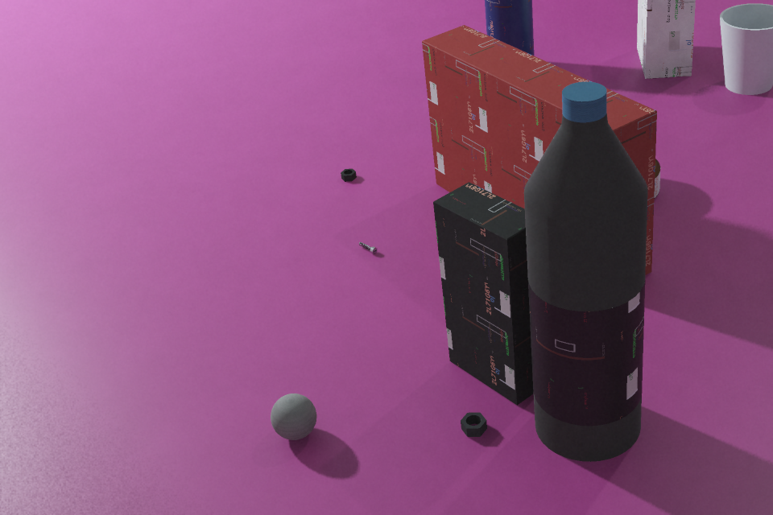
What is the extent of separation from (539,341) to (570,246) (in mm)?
106

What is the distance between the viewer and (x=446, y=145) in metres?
1.20

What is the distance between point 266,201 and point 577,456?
1.793ft

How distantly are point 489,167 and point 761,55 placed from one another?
41.6cm

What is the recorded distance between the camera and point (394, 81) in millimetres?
1493

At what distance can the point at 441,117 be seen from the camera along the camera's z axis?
1179 mm

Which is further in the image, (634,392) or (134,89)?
(134,89)

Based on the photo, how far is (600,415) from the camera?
0.84m

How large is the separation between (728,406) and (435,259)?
0.35m

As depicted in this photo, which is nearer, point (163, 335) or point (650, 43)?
point (163, 335)

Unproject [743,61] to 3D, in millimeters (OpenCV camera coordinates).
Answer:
(440, -242, 1315)

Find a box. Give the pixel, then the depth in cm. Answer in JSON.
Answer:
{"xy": [485, 288], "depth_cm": 88.5}

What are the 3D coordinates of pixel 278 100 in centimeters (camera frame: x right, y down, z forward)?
(-15.1, -21.8, 148.4)

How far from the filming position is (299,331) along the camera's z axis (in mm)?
1051

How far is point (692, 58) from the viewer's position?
1.39 metres

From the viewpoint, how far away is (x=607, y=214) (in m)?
0.73

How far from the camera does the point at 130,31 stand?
176.3cm

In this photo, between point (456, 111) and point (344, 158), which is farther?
point (344, 158)
